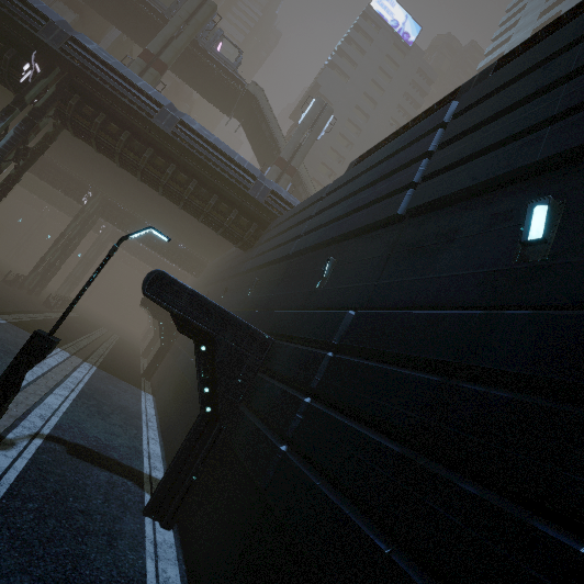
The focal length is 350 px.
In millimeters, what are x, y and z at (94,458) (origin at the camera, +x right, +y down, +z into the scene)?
(-5276, 4429, 9380)

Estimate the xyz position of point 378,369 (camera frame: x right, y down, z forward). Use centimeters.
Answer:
(128, 115, 536)

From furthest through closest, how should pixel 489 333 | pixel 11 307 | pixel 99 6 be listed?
pixel 99 6 > pixel 11 307 > pixel 489 333

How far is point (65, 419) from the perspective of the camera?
418 inches

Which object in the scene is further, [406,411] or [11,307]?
[11,307]

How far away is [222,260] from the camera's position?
29.6 metres

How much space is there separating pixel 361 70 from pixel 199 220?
49198 mm

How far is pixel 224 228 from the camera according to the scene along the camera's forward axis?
19.9 meters

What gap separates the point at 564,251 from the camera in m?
4.15

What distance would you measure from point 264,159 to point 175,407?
96.4 ft

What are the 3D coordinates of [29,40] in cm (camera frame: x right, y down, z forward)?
(-1243, -1191, 1571)

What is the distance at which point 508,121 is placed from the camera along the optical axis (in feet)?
20.2

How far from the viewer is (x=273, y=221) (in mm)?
19786

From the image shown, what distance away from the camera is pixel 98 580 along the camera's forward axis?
563 cm

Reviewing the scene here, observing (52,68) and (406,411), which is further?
(52,68)

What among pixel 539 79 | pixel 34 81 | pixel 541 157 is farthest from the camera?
pixel 34 81

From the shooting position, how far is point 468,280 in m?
5.16

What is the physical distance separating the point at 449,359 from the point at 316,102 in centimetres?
3564

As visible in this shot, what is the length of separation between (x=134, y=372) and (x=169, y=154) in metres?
15.4

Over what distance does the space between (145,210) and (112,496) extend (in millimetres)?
28906

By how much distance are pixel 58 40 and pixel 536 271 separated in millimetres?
21501

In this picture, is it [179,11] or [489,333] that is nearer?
[489,333]

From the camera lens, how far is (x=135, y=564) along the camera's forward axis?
6.45m
